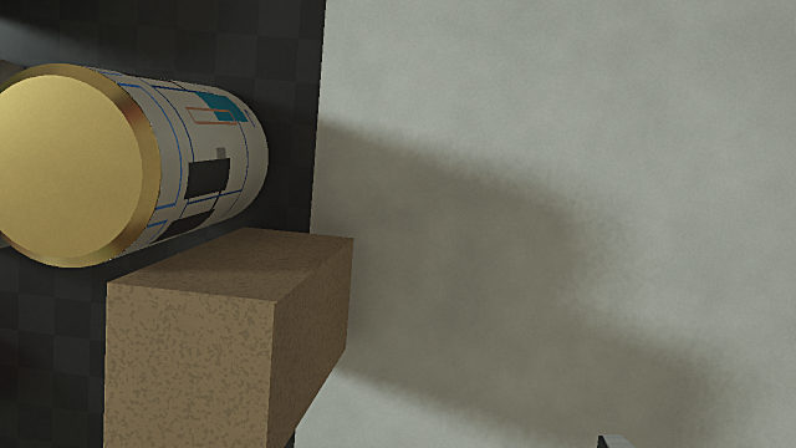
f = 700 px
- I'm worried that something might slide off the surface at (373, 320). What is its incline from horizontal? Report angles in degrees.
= 0
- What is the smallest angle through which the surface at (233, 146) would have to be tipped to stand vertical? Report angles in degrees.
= 0
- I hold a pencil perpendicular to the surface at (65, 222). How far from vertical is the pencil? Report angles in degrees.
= 0
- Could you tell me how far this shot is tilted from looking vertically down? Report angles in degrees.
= 10
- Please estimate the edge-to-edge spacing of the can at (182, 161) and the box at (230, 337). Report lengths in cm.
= 0.7
